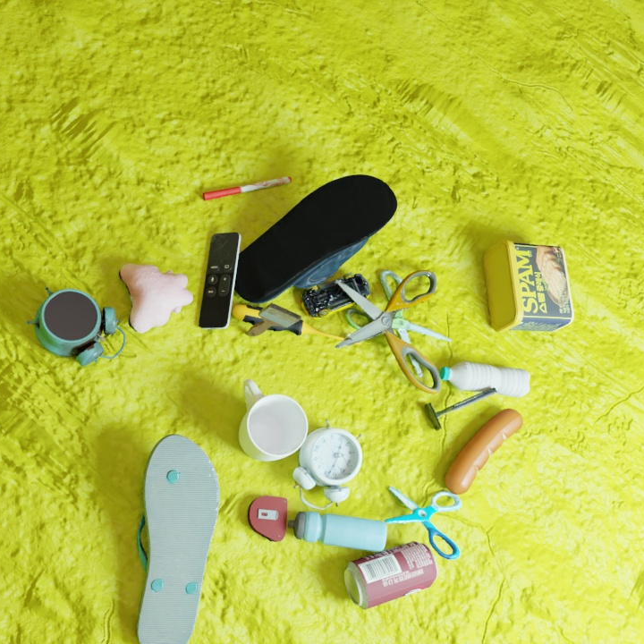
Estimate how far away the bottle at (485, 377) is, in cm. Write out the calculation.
Edges: (440, 372), (529, 384)
True span across the view ≈ 13.5 cm
Span in the image = √((529 − 440)² + (384 − 372)²) = 90 px
Focal length ≈ 820 px
Depth = focal length × true span / span in the image = 820 × 13.5 / 90 = 123.0 cm
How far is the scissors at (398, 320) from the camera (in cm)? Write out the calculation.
Edges: (339, 283), (421, 377)
True span across the view ≈ 18.8 cm
Span in the image = √((421 − 339)² + (377 − 283)²) = 125 px
Depth = focal length × true span / span in the image = 820 × 18.8 / 125 = 123.3 cm
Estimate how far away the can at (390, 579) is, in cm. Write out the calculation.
Edges: (346, 589), (434, 559)
True span across the view ≈ 12.4 cm
Span in the image = √((434 − 346)² + (589 − 559)²) = 93 px
Depth = focal length × true span / span in the image = 820 × 12.4 / 93 = 109.3 cm
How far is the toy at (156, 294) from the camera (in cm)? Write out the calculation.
Edges: (120, 270), (193, 299)
True span across the view ≈ 10.8 cm
Span in the image = √((193 − 120)² + (299 − 270)²) = 79 px
Depth = focal length × true span / span in the image = 820 × 10.8 / 79 = 112.1 cm
